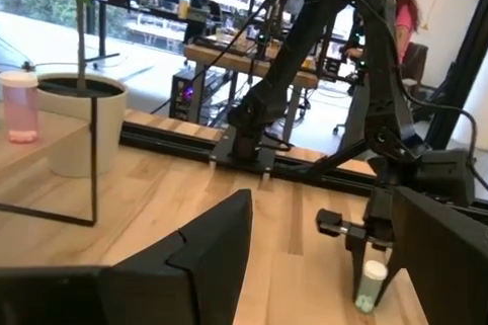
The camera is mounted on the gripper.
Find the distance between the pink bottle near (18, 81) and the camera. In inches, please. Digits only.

11.3

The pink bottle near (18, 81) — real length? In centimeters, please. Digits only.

6.5

